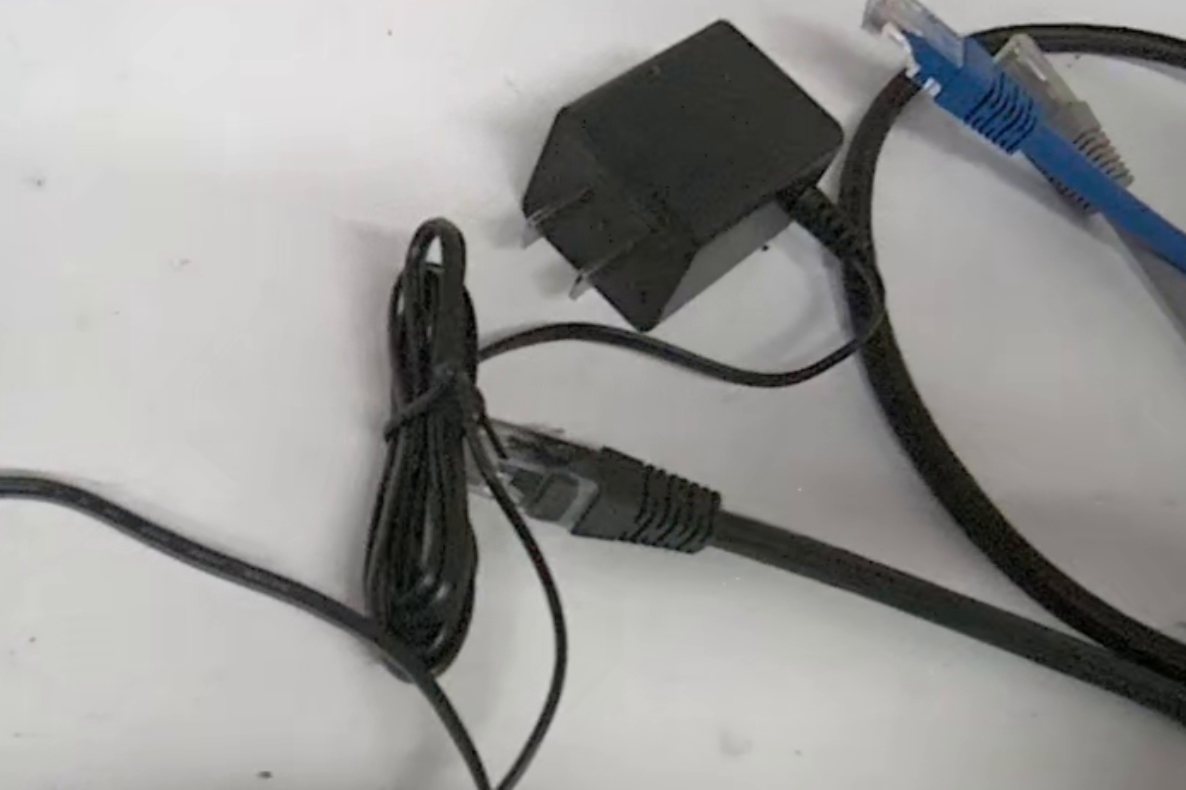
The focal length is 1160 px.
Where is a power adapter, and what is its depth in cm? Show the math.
Pixel: (681, 154)
Endpoints: (563, 255), (787, 77)
Apparent span = √((787 − 563)² + (255 − 77)²) = 286 px
Real span ≈ 5.3 cm
Depth = focal length × real span ÷ apparent span = 1160 × 5.3 ÷ 286 = 21.5 cm
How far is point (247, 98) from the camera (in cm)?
21.8
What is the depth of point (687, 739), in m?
0.18
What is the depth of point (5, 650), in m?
0.16
